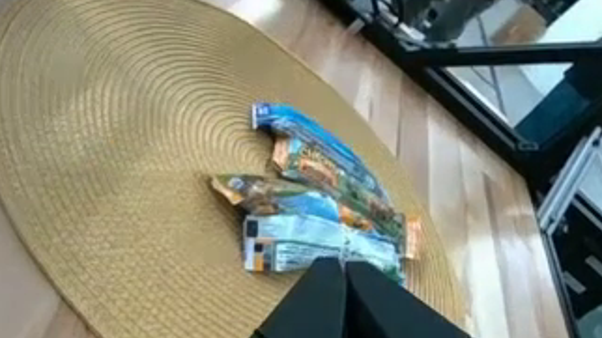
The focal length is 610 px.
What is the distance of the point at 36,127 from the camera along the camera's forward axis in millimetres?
298

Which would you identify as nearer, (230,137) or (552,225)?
(230,137)

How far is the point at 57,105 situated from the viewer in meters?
0.319

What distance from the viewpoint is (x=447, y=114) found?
0.769 metres

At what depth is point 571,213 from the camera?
798mm

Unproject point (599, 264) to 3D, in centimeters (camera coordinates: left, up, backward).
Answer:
(-40.8, -13.1, -82.3)

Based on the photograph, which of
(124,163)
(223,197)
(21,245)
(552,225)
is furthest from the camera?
(552,225)

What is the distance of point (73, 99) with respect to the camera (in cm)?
33.0

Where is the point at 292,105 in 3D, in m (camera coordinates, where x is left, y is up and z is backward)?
(0.007, 0.052, -0.502)

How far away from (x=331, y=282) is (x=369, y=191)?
377 millimetres

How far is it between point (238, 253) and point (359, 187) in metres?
0.149

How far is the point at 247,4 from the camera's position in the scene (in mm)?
581

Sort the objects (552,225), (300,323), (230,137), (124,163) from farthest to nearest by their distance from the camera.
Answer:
(552,225), (230,137), (124,163), (300,323)

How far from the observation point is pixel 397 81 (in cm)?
72.9

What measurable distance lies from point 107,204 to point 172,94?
12.2 centimetres

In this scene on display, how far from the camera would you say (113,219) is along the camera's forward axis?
291 millimetres

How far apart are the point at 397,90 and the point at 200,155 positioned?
1.250ft

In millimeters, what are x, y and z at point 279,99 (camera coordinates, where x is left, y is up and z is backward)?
(18, 56, -492)

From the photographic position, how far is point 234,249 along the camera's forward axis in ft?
1.097

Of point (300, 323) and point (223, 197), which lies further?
point (223, 197)

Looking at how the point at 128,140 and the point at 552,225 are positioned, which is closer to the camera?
the point at 128,140

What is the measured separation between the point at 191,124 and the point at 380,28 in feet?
1.386

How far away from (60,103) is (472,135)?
0.582 meters
